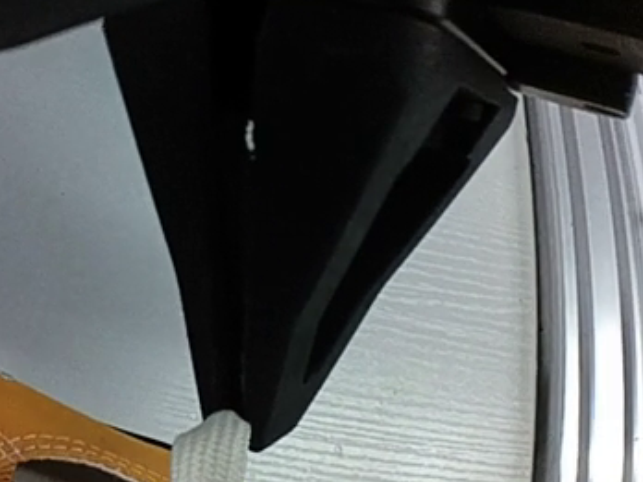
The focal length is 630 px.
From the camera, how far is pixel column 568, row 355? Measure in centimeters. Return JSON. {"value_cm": 27.2}
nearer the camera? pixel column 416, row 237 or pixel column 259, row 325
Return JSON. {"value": "pixel column 259, row 325"}
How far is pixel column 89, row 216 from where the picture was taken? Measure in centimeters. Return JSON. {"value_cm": 22.9}
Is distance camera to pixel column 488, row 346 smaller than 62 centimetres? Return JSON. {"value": true}
